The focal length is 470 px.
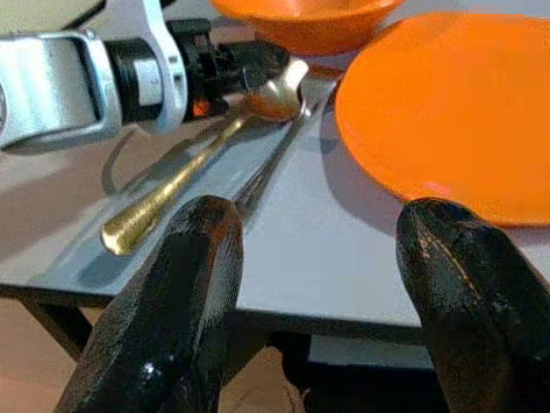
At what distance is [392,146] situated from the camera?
270 millimetres

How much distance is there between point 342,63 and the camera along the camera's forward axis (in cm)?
36.4

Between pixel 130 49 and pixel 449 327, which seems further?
pixel 130 49

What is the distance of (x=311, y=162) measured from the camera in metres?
0.281

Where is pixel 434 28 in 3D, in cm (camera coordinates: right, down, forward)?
(12.4, -13.8, 35.4)

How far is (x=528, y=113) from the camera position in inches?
10.72

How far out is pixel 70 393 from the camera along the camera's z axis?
2.36 inches

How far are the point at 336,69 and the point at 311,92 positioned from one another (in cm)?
4.4

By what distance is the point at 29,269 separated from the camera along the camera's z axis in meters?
0.261

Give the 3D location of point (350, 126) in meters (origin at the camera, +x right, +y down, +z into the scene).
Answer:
(0.046, -0.049, 0.282)

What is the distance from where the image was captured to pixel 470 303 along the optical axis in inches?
2.70

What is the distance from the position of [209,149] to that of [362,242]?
0.129 meters

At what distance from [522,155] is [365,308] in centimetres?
12.4

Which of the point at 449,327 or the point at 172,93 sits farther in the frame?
the point at 172,93

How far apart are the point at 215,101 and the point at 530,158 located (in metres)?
0.179

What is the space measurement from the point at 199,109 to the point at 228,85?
0.023m

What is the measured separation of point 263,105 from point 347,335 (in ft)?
0.521

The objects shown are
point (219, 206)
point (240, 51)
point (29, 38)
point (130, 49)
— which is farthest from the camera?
point (240, 51)

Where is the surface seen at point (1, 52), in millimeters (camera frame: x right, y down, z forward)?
(-119, -67, 202)

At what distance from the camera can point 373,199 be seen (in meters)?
0.249

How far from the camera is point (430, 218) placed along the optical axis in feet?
0.282

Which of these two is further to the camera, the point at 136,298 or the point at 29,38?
the point at 29,38

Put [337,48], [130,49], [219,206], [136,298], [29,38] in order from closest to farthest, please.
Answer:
[136,298]
[219,206]
[29,38]
[130,49]
[337,48]
